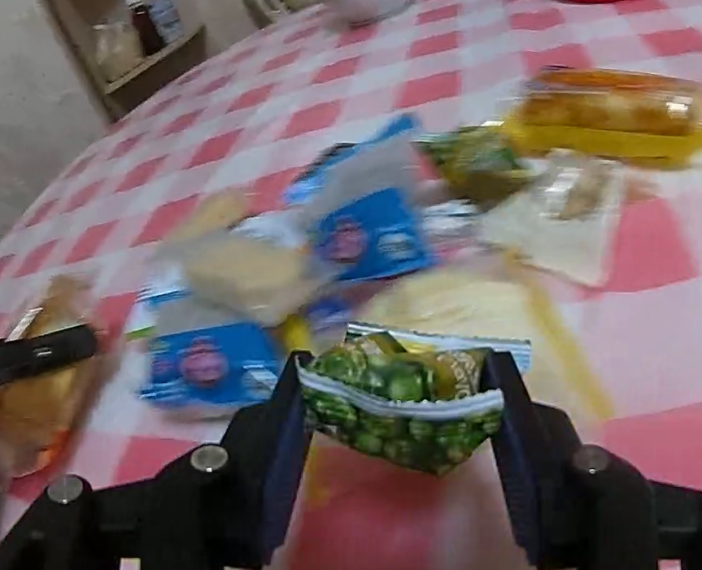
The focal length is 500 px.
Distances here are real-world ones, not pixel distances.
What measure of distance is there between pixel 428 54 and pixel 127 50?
90.6 cm

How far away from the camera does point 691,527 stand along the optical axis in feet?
0.20

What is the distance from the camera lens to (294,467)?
9.9 centimetres

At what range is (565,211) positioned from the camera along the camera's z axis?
0.21 m

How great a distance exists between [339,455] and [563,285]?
11.6 centimetres

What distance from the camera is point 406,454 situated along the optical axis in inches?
4.29

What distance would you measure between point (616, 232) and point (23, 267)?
566mm

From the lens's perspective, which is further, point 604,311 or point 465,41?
point 465,41

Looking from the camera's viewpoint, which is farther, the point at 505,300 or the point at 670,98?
the point at 670,98

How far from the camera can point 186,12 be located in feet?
3.83

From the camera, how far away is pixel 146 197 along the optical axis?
0.46 m

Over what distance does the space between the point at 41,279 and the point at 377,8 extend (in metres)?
0.51

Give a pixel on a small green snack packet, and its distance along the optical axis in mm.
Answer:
[403, 423], 105 mm

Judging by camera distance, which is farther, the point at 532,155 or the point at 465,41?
the point at 465,41

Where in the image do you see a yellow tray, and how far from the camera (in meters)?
(615, 110), 0.225 meters

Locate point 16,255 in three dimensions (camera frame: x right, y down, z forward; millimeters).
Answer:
(-418, -26, 523)

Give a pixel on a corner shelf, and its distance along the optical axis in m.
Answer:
(119, 0), 1.045 m

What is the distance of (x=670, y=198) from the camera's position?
0.676 feet

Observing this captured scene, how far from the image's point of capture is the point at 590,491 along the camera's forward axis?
0.225 feet

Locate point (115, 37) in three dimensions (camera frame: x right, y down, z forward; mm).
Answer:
(-583, -574, 1006)
